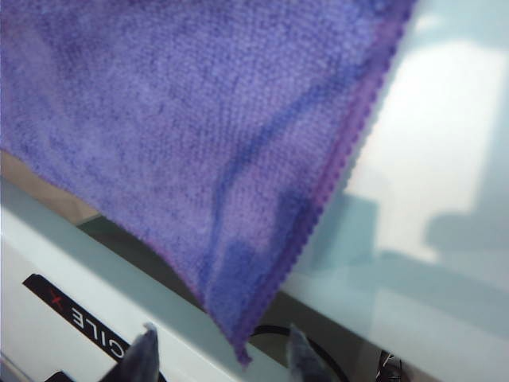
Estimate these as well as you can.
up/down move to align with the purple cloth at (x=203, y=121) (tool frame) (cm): up by 4.4
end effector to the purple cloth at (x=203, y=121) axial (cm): 3.7
